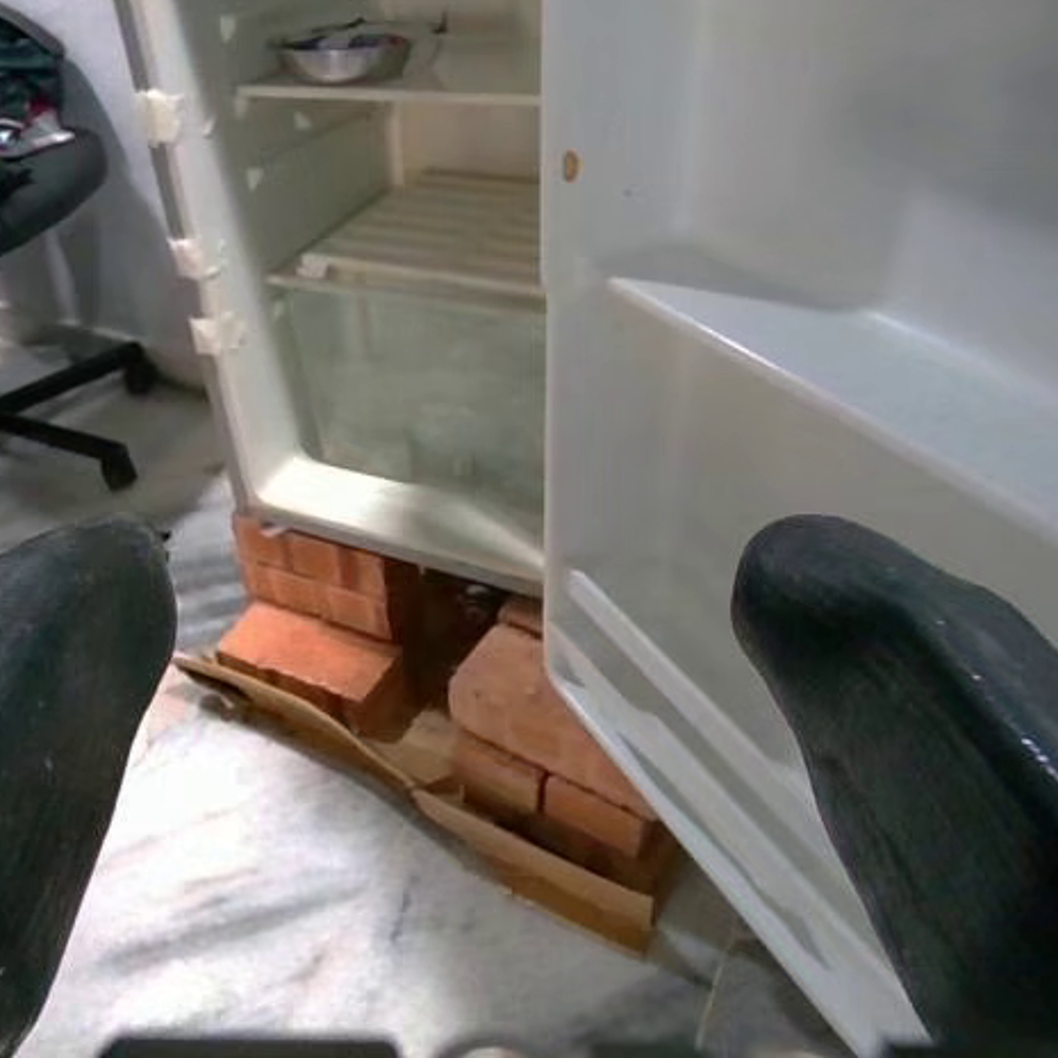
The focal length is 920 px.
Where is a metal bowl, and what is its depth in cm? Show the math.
Location: (381, 58)
Edge pixels: (286, 68), (408, 57)
Apparent size = sqrt((408 - 286)^2 + (68 - 57)^2) = 122 px
Real size: about 10.9 cm
Distance = focal length * real size / apparent size = 920 * 10.9 / 122 = 82.2 cm
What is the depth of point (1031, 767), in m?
0.061
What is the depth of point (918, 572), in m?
0.079
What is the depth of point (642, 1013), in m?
0.795
